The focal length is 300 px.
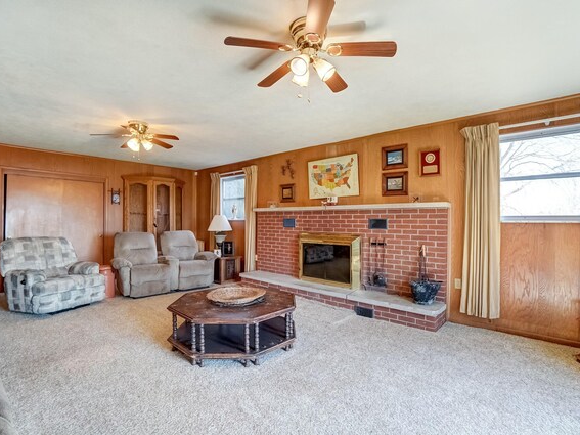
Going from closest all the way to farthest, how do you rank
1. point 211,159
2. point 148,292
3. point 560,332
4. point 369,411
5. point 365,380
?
point 369,411 → point 365,380 → point 560,332 → point 148,292 → point 211,159

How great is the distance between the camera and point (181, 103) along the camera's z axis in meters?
3.08

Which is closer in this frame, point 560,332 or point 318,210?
point 560,332

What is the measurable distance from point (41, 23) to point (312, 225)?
3.62 meters

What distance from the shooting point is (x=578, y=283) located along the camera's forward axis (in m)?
2.67

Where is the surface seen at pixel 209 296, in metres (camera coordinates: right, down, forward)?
(-0.75, 0.73, 2.78)

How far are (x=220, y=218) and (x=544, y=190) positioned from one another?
4.87 meters

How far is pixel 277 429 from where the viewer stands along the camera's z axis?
166 centimetres

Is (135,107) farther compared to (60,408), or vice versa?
(135,107)

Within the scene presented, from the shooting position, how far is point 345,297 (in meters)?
3.71

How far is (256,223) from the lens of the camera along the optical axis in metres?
5.59

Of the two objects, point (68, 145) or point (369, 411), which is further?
point (68, 145)

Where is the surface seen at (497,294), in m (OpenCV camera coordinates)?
(2.16, 0.80, 2.99)

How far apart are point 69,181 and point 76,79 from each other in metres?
3.64

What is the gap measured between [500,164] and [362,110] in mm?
1598

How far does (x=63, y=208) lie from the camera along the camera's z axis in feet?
17.7

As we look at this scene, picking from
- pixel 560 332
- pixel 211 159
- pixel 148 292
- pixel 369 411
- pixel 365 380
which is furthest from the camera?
pixel 211 159

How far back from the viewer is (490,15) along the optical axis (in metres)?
1.68

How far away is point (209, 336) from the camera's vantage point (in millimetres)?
2710

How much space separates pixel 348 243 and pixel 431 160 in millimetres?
1459

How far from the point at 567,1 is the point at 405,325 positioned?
290 centimetres

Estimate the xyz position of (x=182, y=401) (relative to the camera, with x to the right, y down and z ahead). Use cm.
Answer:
(-69, 118, 193)

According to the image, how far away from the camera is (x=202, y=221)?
23.1ft
